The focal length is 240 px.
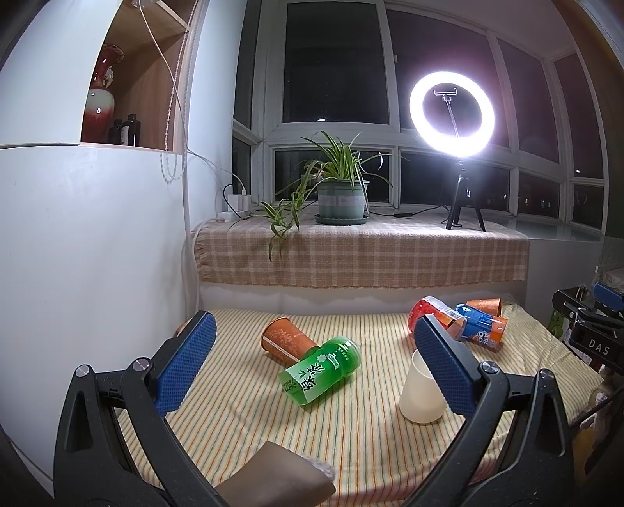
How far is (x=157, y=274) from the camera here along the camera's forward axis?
0.427 metres

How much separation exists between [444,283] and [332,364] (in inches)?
14.90

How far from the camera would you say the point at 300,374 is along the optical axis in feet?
0.912

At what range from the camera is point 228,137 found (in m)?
0.730

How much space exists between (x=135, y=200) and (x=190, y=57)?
408 mm

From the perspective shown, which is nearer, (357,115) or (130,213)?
(130,213)

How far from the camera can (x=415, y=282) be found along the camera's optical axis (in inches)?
20.80

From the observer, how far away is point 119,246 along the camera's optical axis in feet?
1.029

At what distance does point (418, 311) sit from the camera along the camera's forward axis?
408 millimetres

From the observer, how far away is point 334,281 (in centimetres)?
54.1

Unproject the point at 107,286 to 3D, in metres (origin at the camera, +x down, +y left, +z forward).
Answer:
(0.064, 0.336, 0.282)

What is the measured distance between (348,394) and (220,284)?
407 mm

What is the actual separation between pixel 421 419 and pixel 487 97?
2.518 ft

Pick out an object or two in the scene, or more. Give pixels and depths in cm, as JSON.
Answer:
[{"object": "striped table", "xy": [242, 410], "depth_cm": 26.4}]

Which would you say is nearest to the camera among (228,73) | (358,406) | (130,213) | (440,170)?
(358,406)

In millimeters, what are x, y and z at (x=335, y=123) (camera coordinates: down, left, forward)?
(-639, -115, 1128)

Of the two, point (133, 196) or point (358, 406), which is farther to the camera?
point (133, 196)

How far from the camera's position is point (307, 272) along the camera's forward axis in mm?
540
